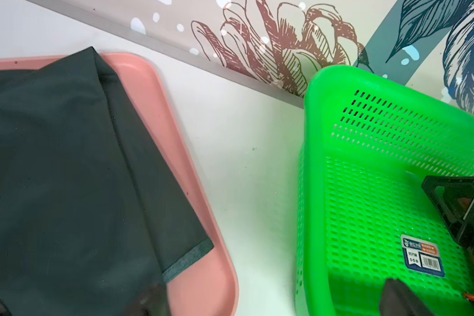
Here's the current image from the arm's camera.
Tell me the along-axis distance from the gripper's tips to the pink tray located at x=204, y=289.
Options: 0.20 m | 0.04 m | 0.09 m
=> 0.09 m
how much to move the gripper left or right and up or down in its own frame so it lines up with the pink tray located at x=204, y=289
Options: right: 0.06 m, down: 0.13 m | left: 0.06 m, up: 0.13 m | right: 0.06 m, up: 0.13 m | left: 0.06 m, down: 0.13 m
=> left: 0.06 m, down: 0.13 m
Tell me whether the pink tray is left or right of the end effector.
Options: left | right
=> left
